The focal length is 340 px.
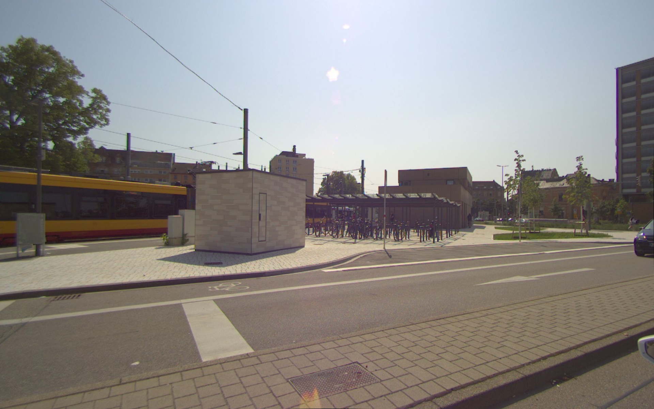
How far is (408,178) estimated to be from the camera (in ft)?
154

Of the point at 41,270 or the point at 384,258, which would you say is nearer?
the point at 41,270

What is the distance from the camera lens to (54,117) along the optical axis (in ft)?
126

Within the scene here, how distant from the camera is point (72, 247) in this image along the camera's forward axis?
38.1 feet

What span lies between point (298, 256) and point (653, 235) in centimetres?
1290

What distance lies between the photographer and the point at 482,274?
26.0 feet

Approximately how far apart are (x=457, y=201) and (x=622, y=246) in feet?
68.1

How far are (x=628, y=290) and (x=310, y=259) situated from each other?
7076mm

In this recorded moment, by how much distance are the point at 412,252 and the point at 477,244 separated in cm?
492

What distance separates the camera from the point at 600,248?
13967 mm

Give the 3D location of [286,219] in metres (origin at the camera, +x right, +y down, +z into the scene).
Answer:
(-1.76, 0.50, 13.64)

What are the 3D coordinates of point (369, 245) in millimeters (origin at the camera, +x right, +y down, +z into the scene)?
(1670, 1555, 14099)

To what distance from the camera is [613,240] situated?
1802 centimetres

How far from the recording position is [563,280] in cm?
710

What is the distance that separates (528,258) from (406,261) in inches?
164

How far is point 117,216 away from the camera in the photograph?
18.9m

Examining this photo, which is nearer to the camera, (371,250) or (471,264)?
(471,264)

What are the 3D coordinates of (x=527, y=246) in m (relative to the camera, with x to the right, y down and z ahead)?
(8.70, 1.68, 14.71)

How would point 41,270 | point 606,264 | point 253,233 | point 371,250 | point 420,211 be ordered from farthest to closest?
point 420,211 > point 371,250 > point 253,233 > point 606,264 > point 41,270

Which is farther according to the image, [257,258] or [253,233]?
[253,233]

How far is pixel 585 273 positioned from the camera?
789 centimetres

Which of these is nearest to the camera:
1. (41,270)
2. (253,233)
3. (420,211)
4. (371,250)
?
(41,270)

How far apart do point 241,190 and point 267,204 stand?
1.18 m
